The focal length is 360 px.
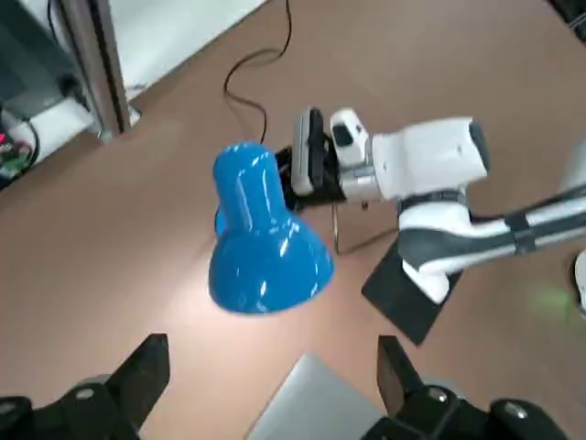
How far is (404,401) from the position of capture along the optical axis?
10.2cm

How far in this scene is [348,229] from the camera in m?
0.681

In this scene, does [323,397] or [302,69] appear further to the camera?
[302,69]

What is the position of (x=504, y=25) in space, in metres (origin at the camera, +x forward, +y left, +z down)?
(0.986, -0.586, -0.559)

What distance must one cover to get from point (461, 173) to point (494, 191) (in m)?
0.496

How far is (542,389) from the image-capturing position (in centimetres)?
75.0

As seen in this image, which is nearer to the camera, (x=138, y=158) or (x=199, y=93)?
(x=138, y=158)

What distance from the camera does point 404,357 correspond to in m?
0.119

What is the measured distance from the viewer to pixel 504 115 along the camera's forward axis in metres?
0.903

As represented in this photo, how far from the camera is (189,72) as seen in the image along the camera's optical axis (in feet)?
2.111

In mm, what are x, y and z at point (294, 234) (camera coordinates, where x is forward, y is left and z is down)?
(277, 0, 7)

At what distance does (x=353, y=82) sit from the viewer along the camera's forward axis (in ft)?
2.507

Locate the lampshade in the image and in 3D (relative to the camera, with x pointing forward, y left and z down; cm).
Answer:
(265,247), at (26.8, 2.2, 1.6)

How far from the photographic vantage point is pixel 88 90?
48.4 centimetres

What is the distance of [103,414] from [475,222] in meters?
0.480

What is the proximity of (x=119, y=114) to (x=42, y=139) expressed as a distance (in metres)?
0.128

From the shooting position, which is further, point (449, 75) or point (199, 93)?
point (449, 75)

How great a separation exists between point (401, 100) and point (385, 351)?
77.7cm
